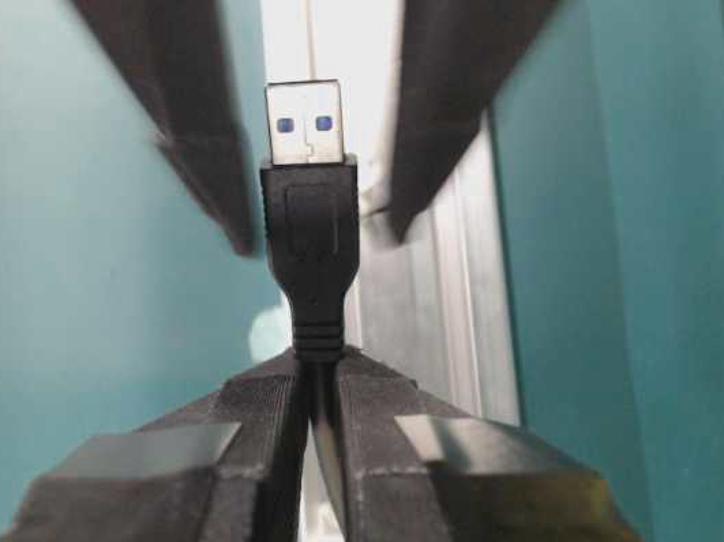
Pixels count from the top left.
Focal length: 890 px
The maximum extent of the plug @ x=310, y=177 is roughly 0.046 m.
To grasp the plug @ x=310, y=177, the gripper must open about 0.015 m.
